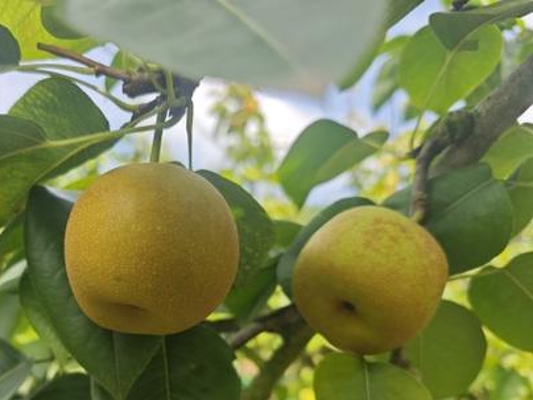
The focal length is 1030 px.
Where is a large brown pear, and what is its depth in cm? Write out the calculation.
Location: (151, 250)
Edges: (74, 292), (227, 206)
Span in the image = sqrt((227 - 74)**2 + (292 - 206)**2) = 176 px
True span ~ 7.7 cm
Depth = focal length * true span / span in the image = 1030 * 7.7 / 176 = 45.1 cm
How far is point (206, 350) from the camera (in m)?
0.538
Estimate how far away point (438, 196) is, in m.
0.556
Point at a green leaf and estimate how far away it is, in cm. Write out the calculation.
Location: (65, 309)
Edges: (31, 190), (125, 396)
Span in the image = sqrt((125 - 31)**2 + (396 - 190)**2) = 226 px
True span ~ 11.0 cm
Depth = focal length * true span / span in the image = 1030 * 11.0 / 226 = 50.1 cm
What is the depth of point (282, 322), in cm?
59.0
